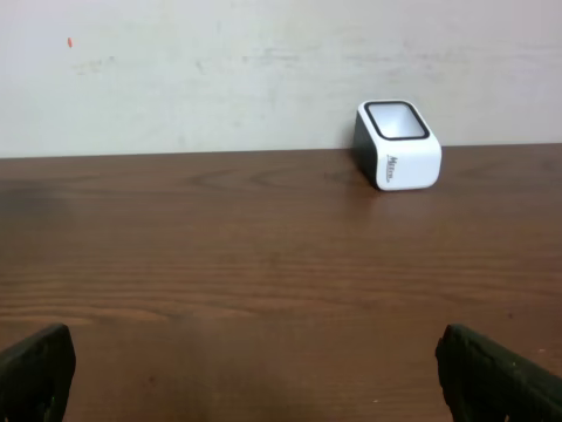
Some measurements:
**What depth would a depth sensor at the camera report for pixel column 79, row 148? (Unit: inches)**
It's 22.2 inches away.

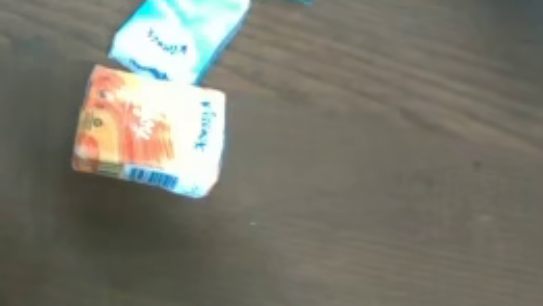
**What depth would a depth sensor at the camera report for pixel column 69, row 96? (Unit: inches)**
It's 14.2 inches away.

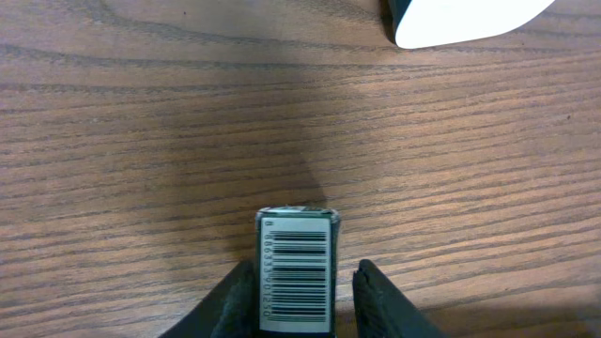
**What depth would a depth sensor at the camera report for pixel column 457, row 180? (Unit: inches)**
It's 6.5 inches away.

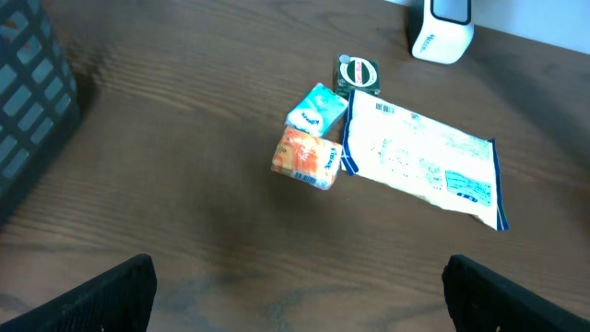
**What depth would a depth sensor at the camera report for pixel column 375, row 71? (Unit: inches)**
It's 17.1 inches away.

